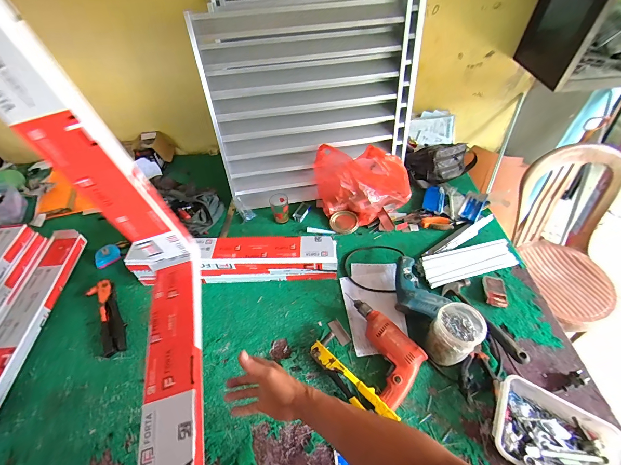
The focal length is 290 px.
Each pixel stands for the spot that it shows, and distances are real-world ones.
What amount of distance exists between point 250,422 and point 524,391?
637mm

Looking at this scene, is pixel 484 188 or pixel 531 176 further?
pixel 484 188

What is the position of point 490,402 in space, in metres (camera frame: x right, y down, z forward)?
(0.424, 0.401, 0.690)

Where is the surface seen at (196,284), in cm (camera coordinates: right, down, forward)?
(-22.8, 10.3, 58.4)

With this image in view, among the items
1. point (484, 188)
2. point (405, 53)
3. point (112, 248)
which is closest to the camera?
point (405, 53)

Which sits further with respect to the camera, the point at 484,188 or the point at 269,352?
the point at 484,188

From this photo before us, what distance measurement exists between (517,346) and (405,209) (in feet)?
1.835

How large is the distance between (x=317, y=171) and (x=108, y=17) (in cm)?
88.9

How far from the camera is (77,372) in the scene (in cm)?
75.1

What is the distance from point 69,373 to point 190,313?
1.649 ft

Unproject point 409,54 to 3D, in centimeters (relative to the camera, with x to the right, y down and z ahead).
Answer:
(29.7, -53.8, 88.5)

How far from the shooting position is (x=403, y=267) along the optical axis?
882 millimetres

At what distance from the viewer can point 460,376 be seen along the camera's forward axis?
72.7cm

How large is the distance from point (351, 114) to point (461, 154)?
1.701ft

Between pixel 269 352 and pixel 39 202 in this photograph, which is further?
pixel 39 202

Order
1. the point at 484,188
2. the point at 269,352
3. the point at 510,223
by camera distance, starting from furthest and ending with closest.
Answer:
the point at 484,188
the point at 510,223
the point at 269,352

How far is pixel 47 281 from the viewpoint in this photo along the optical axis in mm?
870

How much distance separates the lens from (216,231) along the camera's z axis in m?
1.070

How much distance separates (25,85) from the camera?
1.091ft

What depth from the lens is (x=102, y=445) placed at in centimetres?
64.8

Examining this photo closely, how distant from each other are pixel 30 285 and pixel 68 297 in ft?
0.326

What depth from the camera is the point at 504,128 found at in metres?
1.425

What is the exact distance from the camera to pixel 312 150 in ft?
3.378
